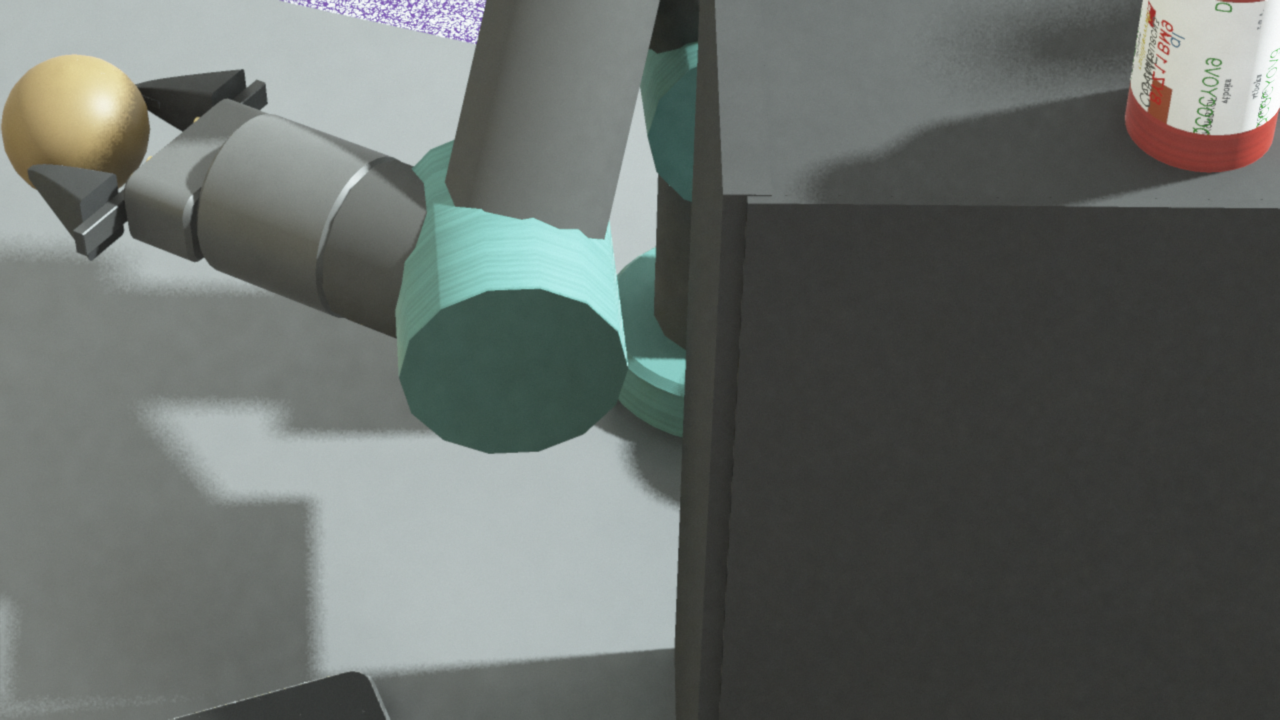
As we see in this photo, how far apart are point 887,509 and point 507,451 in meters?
0.305

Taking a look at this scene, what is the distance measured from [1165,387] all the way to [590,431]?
0.544 meters

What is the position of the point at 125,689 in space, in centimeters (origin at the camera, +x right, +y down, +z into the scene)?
(-22.9, 14.7, 140.6)

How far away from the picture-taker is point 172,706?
1399 mm

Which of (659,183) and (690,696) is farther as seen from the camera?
(659,183)

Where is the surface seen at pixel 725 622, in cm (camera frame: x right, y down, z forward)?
(3.0, 9.1, 109.9)

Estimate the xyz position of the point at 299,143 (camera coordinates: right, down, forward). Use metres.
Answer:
(-0.147, -0.093, 1.361)

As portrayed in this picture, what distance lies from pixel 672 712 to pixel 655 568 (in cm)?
8.8

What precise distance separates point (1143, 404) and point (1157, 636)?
11.4 cm

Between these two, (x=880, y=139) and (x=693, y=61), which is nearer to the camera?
(x=880, y=139)

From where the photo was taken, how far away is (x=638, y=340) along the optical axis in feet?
5.013

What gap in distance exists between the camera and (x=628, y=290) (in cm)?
155.4

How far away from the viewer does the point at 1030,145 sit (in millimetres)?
992

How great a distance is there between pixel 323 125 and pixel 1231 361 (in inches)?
30.86

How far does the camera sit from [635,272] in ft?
5.132

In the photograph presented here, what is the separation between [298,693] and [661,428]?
238 millimetres

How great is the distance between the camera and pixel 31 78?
141.5cm

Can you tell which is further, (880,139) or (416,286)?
(416,286)

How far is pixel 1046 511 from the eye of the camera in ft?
3.485

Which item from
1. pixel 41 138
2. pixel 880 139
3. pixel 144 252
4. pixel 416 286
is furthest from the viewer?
pixel 144 252

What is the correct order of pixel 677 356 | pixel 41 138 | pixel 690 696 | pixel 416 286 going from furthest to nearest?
pixel 677 356 > pixel 41 138 > pixel 416 286 > pixel 690 696

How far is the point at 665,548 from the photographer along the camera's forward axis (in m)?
1.475

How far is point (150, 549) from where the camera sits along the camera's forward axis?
146.8cm
